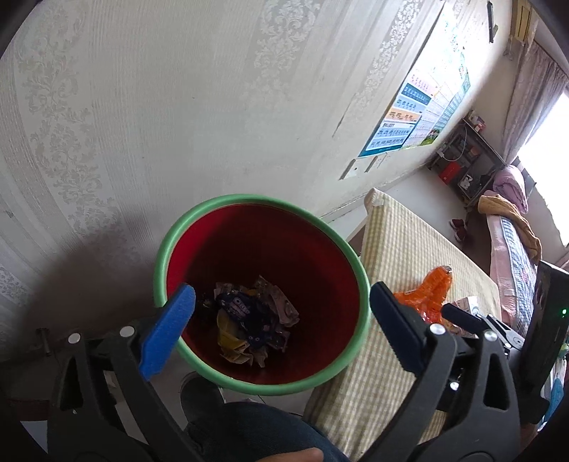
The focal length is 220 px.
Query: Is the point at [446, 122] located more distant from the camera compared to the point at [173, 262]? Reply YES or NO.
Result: YES.
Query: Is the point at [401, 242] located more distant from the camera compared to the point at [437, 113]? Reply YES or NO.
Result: NO.
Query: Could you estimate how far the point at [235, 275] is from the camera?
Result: 40.7 cm.
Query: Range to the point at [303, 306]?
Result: 38.1 cm.
